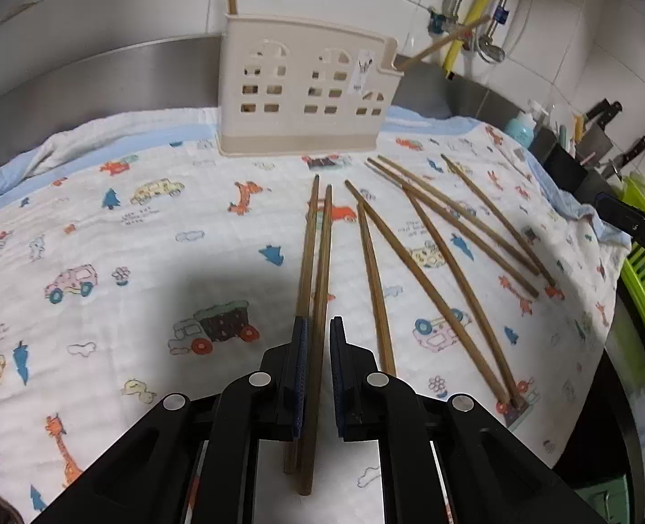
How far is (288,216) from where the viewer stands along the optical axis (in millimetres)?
219

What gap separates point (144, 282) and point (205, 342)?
60 millimetres

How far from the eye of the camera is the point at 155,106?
0.825 ft

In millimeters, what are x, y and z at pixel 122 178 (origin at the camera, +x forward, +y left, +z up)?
(206, 191, 78)

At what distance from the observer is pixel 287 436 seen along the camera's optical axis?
2.47 inches

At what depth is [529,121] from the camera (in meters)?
0.42

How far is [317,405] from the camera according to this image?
137 mm

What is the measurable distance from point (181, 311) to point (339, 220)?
0.466ft

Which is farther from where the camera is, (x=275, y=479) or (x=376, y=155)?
(x=376, y=155)

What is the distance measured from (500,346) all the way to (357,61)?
283mm

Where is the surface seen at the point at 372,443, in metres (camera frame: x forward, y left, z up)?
(0.129, -0.028, -0.101)

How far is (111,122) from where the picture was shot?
218 millimetres

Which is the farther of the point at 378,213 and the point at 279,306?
the point at 378,213

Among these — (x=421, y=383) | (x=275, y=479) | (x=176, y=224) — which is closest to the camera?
(x=275, y=479)

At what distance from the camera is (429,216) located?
10.30 inches

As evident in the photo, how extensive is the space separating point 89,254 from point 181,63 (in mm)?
235

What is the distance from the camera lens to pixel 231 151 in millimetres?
255

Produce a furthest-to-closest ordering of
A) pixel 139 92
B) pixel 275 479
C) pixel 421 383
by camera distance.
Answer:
pixel 139 92, pixel 421 383, pixel 275 479

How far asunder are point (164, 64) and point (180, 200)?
18.4 cm

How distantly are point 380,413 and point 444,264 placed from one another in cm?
18.7

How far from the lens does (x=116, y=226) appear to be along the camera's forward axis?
174mm

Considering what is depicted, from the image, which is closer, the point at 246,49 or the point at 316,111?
the point at 246,49

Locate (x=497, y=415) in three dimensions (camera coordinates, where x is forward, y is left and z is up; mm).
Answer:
(147, -125, -110)
